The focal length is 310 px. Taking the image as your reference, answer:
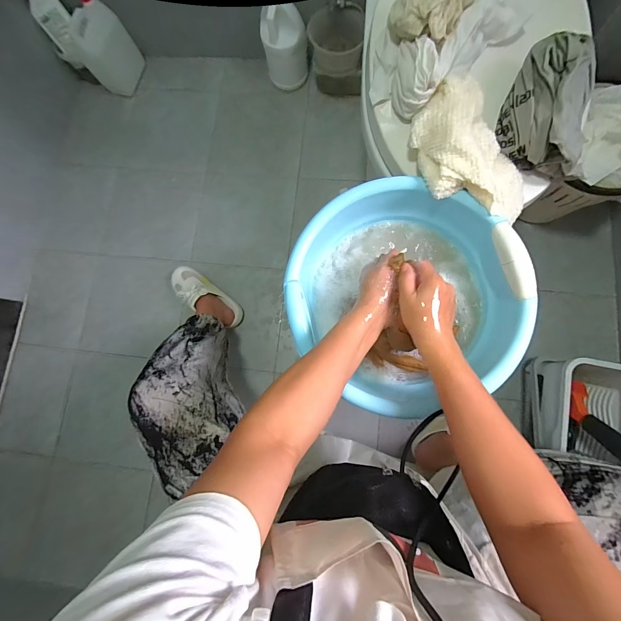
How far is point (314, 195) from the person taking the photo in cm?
99.7

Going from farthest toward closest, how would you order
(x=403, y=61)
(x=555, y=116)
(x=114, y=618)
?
1. (x=403, y=61)
2. (x=555, y=116)
3. (x=114, y=618)

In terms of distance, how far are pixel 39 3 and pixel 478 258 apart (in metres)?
1.390

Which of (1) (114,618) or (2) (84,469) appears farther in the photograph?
(2) (84,469)

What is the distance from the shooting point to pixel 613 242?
2.742 feet

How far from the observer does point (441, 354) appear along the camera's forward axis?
0.375 metres

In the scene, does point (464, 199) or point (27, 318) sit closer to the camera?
point (464, 199)

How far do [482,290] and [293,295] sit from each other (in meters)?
0.312

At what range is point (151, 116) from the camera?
3.376ft

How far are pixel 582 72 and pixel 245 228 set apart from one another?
0.835m

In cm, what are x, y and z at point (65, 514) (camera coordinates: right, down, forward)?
(-66.8, 55.2, 90.1)

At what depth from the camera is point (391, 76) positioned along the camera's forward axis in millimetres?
474

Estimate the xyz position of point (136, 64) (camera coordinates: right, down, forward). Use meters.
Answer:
(-0.583, -0.828, 1.014)

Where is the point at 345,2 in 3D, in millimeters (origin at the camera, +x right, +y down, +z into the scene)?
(94, -826, 786)

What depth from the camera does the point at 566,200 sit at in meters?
0.687

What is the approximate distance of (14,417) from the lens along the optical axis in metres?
0.931

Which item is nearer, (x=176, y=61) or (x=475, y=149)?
(x=475, y=149)

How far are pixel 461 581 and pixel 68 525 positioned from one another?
1068 millimetres

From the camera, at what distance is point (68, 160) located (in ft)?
3.349

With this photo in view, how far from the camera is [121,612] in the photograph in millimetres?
162

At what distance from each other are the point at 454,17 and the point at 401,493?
2.129ft

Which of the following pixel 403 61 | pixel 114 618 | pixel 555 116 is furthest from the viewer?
pixel 403 61

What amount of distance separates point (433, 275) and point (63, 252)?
1114 millimetres
